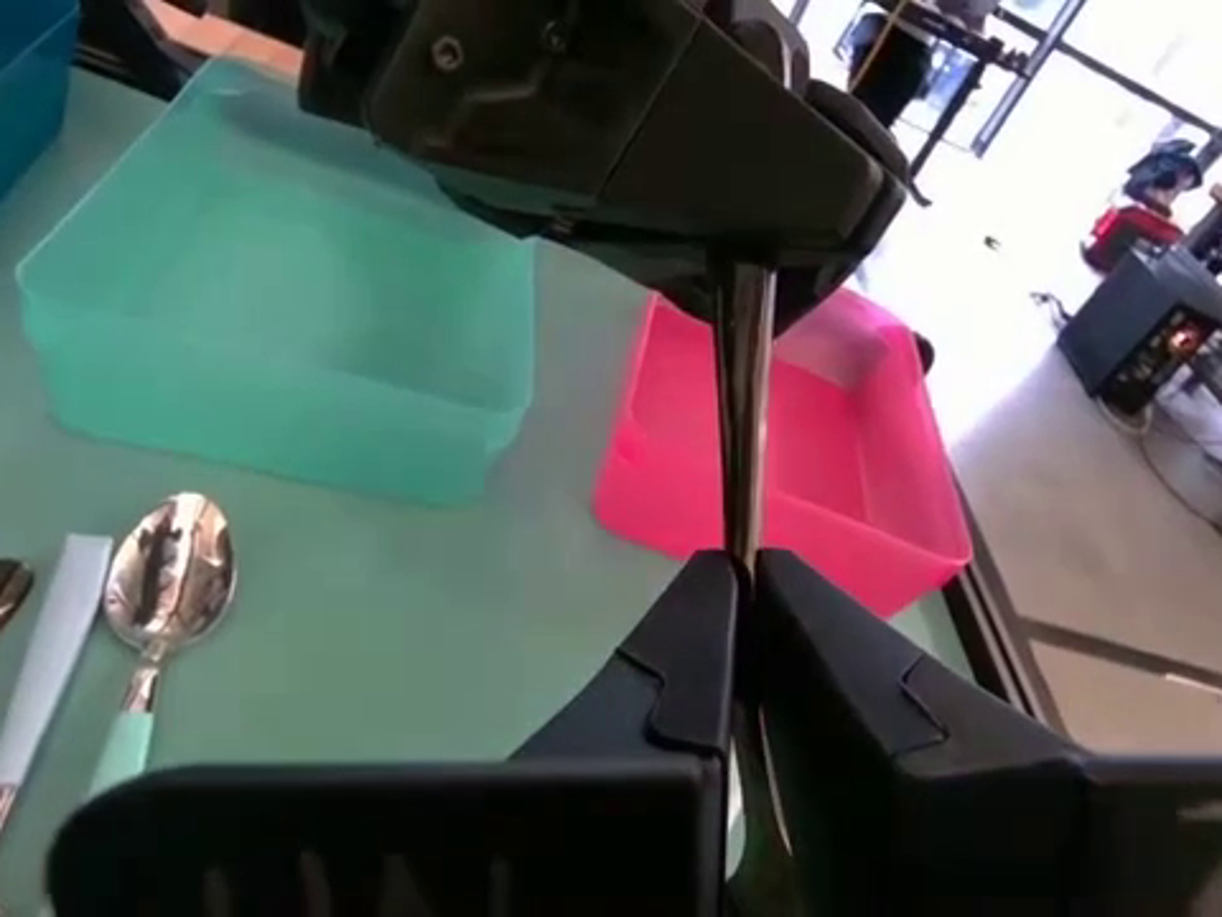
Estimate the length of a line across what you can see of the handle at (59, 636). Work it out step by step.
Real span ≈ 8.6 cm
Opposite edges: (10, 785), (93, 537)
Span in the image = √((93 - 10)² + (785 - 537)²) = 262 px
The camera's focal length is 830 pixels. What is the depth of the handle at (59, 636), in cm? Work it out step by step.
Depth = focal length × real span / span in the image = 830 × 8.6 / 262 = 27.2 cm
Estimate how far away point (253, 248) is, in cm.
45.3
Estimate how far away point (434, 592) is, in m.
0.345
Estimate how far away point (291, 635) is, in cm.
30.5
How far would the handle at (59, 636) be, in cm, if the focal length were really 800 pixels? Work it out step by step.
Depth = focal length × real span / span in the image = 800 × 8.6 / 262 = 26.3 cm
